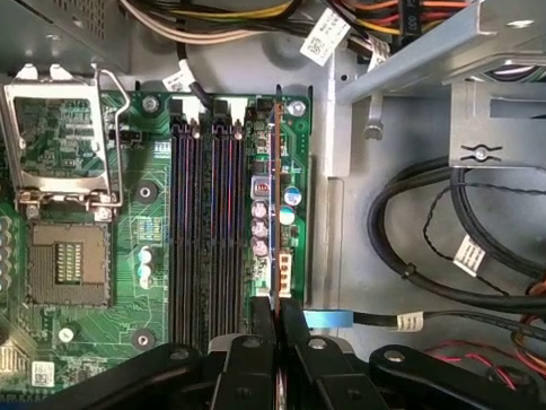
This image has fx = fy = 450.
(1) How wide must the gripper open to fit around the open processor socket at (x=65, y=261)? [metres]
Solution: 0.04 metres
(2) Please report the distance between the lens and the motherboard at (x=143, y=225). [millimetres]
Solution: 223 millimetres
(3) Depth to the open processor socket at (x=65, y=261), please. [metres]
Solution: 0.22 metres
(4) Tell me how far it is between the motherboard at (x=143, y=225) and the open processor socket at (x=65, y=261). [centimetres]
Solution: 4 centimetres
